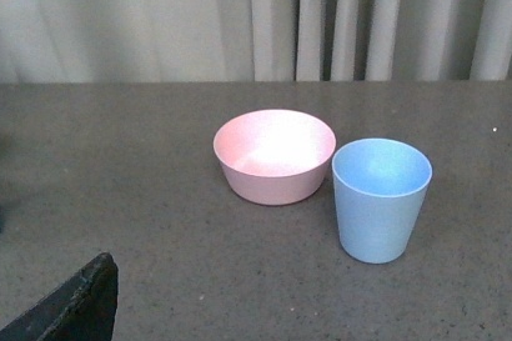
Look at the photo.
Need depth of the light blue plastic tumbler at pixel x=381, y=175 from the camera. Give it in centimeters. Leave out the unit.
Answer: 43
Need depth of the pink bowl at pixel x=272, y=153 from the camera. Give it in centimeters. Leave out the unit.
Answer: 54
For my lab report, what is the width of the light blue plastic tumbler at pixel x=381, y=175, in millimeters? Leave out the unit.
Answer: 66
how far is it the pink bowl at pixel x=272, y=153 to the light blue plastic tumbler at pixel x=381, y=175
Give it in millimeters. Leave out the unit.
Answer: 149
